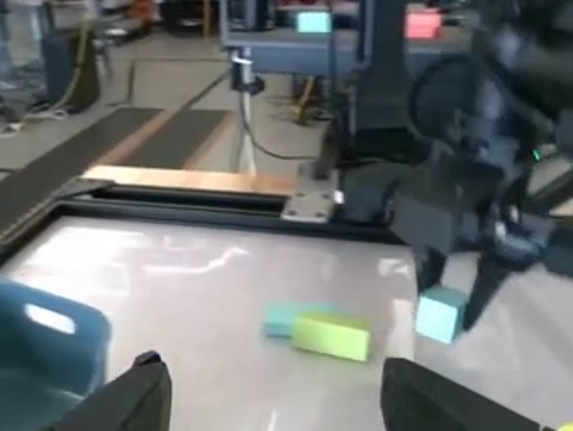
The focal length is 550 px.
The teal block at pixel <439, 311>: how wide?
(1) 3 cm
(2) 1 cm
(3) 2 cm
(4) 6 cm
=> 1
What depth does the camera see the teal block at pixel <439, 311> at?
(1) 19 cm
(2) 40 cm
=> 2
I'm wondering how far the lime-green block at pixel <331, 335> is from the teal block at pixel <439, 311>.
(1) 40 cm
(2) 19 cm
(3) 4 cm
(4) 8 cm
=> 4
